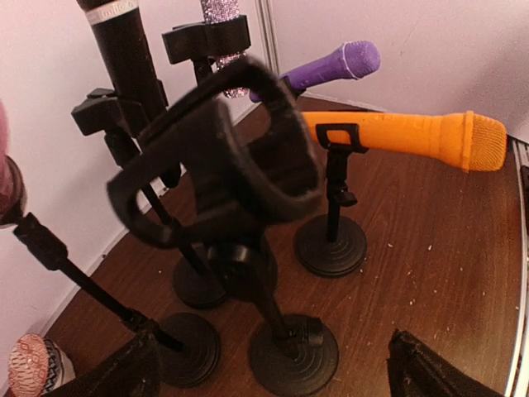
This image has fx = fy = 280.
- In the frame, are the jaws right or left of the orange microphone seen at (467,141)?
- Left.
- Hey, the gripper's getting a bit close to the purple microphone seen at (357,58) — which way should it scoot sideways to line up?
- Right.
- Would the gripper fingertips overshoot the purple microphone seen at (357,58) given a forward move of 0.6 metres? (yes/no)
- Yes.
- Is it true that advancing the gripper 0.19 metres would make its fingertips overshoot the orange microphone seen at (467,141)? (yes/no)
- Yes.
